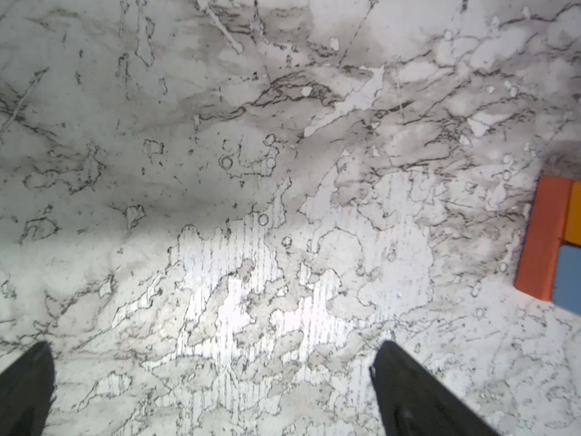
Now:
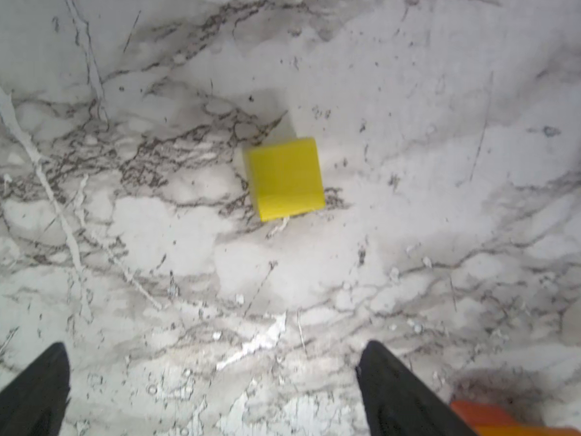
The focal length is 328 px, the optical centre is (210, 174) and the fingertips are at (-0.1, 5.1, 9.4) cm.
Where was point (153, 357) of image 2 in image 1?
[229, 118]
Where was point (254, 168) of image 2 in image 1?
out of view
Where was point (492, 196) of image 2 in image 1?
out of view
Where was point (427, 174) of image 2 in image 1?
out of view
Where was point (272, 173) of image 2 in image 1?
out of view
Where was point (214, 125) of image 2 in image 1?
out of view
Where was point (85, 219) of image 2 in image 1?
out of view
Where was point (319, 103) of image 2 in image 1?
out of view
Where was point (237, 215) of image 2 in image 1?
out of view
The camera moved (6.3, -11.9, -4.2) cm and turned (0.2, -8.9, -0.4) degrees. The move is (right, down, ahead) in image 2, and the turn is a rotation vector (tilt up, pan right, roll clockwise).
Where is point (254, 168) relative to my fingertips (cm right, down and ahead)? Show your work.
Same point in image 1: out of view, so can't triangulate
Estimated depth ≈ 14.5 cm
Right of the camera = (x − centre x) × depth ÷ focal length = (254 − 210) × 14.5 ÷ 328 = 1.9 cm
Down from the camera = (y − centre y) × depth ÷ focal length = (168 − 174) × 14.5 ÷ 328 = -0.3 cm
From the fingertips = (right, down, depth) − fingertips = (1.9, -0.3, 14.5) − (-0.1, 5.1, 9.4) = (2.0, -5.4, 5.1) cm
Between the fingers? no
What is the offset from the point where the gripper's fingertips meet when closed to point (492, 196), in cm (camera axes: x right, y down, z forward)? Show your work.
Same point in image 1: out of view, so can't triangulate
Estimated depth ≈ 17.6 cm
Right of the camera ≈ 15.1 cm
Down from the camera ≈ 1.0 cm
From the fingertips = (right, down, depth) − fingertips = (15.1, 1.0, 17.6) − (-0.1, 5.1, 9.4) = (15.2, -4.1, 8.2) cm
Between the fingers? no
